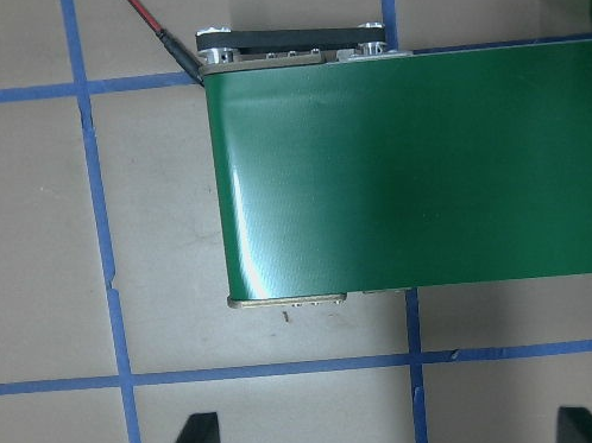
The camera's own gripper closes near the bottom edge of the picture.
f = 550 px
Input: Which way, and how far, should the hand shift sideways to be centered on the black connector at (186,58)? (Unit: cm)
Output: Left by 13.0 cm
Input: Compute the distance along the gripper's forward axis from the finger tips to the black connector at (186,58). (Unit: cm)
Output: 27.0 cm
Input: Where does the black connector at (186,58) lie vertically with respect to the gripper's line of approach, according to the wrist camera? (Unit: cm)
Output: Up by 15.2 cm
